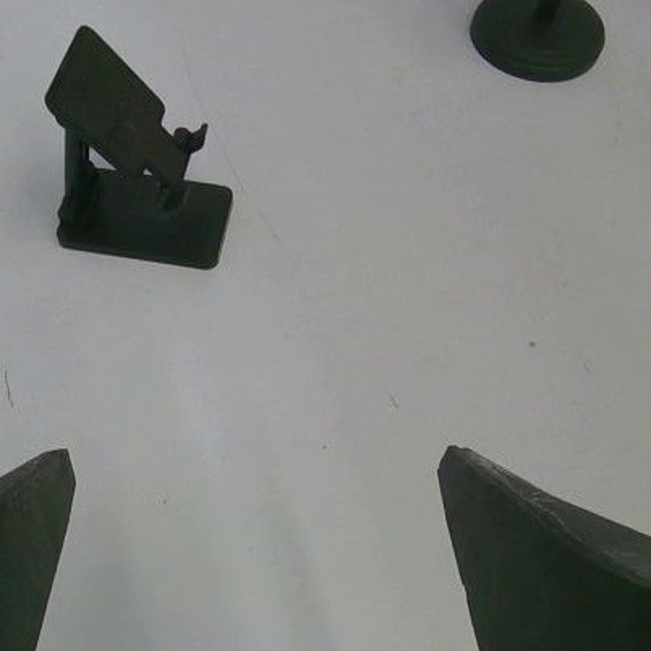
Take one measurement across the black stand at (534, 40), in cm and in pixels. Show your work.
True span ≈ 10.9 cm
Opposite edges: (473, 40), (604, 40)
Apparent span = 604 - 473 = 131 px
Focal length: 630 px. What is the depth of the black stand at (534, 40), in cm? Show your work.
Depth = focal length × true span / apparent span = 630 × 10.9 / 131 = 52.4 cm
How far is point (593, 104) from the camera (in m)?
0.514
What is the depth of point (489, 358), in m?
0.408
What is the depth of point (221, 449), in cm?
37.7
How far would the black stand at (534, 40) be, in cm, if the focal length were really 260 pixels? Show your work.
Depth = focal length × true span / apparent span = 260 × 10.9 / 131 = 21.6 cm
